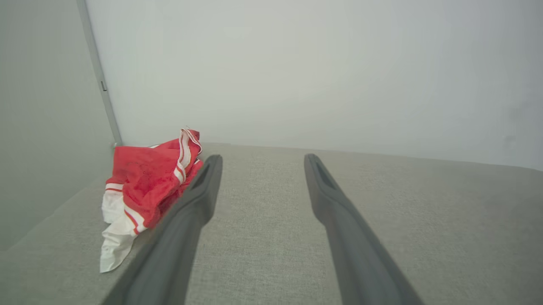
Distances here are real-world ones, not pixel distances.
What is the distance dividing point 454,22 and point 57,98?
1127 mm

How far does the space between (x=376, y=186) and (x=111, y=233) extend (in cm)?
39.9

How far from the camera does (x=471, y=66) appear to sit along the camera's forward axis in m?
0.59

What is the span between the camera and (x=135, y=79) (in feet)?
2.24

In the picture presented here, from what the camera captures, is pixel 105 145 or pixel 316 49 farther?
pixel 105 145

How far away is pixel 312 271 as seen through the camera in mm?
225

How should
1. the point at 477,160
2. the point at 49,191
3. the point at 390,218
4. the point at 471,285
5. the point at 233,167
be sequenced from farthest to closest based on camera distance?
the point at 477,160 → the point at 49,191 → the point at 233,167 → the point at 390,218 → the point at 471,285

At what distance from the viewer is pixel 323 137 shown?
71.5cm

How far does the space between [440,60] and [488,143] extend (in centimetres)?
36.3

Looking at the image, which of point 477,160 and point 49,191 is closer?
point 49,191

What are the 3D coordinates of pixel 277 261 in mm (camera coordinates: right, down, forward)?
(8, 132, 235)

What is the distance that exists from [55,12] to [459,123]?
48.78 inches

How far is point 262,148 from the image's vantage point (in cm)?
52.4

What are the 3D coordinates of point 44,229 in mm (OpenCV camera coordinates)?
(-322, 120, 275)

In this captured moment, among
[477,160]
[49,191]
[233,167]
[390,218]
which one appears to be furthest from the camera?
[477,160]

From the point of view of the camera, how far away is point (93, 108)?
25.60 inches

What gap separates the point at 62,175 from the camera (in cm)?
56.6

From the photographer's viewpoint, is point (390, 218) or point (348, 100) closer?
point (390, 218)

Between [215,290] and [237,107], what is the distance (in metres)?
0.56

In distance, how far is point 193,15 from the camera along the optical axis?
59.5 cm

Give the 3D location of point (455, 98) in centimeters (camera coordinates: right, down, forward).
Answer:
(59.2, -15.3, 63.1)

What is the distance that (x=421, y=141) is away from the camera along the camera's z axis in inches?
27.37

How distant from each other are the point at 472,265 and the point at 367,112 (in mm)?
512
